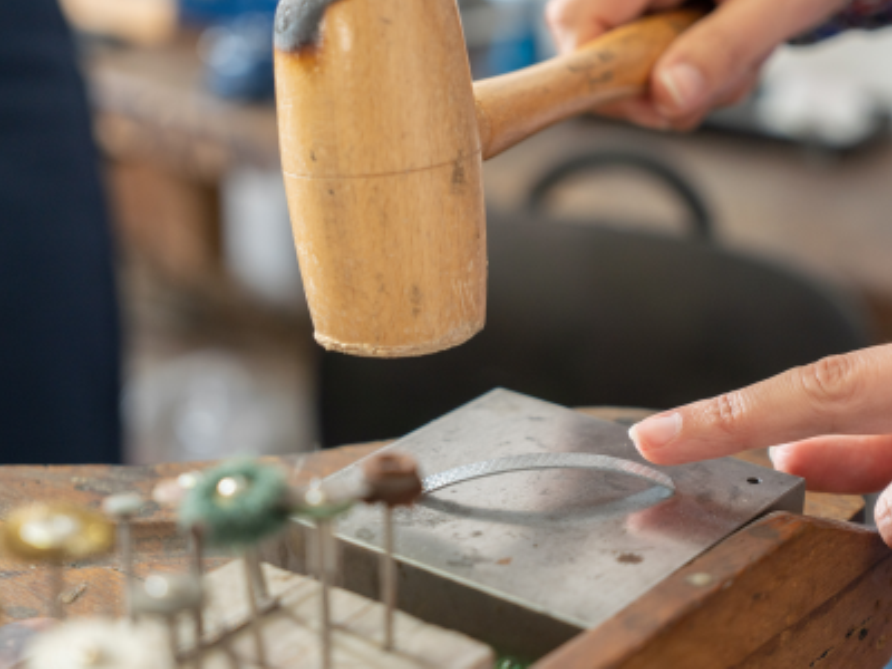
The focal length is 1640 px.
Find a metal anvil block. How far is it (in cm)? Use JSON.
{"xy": [543, 525], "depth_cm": 42.3}
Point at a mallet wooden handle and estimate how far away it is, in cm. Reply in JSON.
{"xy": [574, 81], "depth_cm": 48.5}
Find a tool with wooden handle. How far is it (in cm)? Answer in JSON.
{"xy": [413, 146], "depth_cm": 40.1}
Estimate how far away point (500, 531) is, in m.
0.420
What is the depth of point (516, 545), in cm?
41.5
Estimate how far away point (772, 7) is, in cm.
51.9
